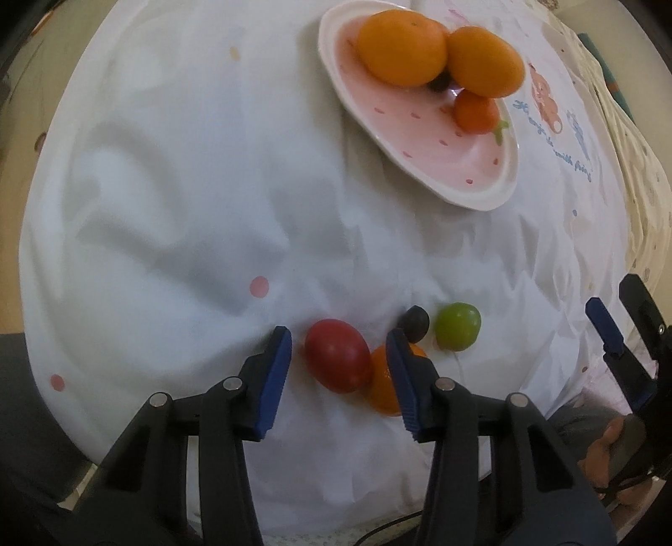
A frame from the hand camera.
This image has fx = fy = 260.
[request] To move the view from the red tomato seen at column 337, row 353 over to the smaller orange seen at column 474, row 114, should the frame pan left or right?
[reply] right
[request] To separate the red tomato seen at column 337, row 353 from the smaller orange seen at column 474, row 114 by inserting the gripper between them, on which side of the smaller orange seen at column 474, row 114 does it enter in the image, left or right?
[reply] left
[request] If a loop walks image rows from top to bottom, which of the smaller orange seen at column 474, row 114 or the red tomato seen at column 337, row 353 does it hit first?
[reply] the smaller orange
